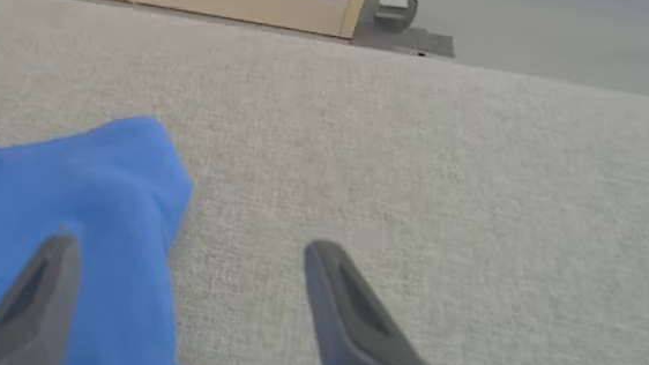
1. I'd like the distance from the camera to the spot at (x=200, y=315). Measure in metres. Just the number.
0.213
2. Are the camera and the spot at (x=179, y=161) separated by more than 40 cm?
Nope.
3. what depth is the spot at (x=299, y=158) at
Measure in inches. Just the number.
10.9
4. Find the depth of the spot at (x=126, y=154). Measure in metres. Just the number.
0.223
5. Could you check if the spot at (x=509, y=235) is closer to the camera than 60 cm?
Yep.
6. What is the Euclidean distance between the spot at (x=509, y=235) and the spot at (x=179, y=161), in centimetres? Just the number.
14.8
